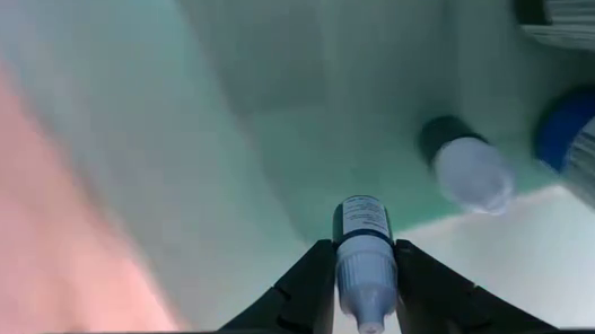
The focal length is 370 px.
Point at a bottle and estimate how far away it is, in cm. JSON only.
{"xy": [472, 169], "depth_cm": 11.5}
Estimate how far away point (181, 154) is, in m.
0.14
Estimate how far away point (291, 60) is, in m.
0.12
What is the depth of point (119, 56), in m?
0.12
